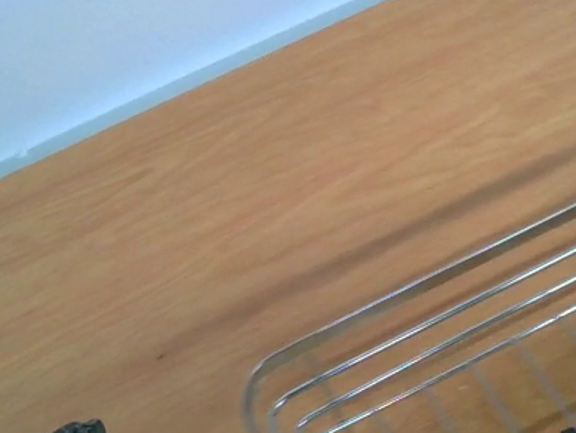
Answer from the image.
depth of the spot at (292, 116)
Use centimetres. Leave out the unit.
48.4
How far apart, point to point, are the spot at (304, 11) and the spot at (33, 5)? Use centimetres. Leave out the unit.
23.5
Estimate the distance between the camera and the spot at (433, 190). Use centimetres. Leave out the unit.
41.7
